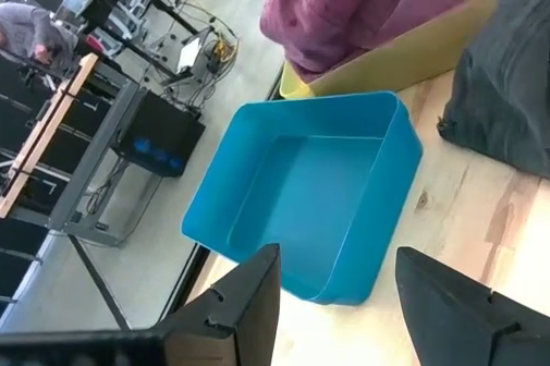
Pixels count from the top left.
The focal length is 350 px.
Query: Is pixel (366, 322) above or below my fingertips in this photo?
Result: below
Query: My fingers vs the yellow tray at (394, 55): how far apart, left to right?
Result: right 6.7 centimeters
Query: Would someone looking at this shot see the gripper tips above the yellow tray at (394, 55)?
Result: no
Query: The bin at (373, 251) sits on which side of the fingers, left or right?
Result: right
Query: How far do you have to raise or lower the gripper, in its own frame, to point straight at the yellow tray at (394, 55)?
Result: up 7.0 centimeters
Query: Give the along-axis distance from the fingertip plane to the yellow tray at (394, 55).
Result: about 25.5 centimeters
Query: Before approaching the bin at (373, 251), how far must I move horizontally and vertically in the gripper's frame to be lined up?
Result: right 4.0 centimeters; down 8.2 centimeters
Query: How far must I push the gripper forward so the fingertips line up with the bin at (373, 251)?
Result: about 16.0 centimeters
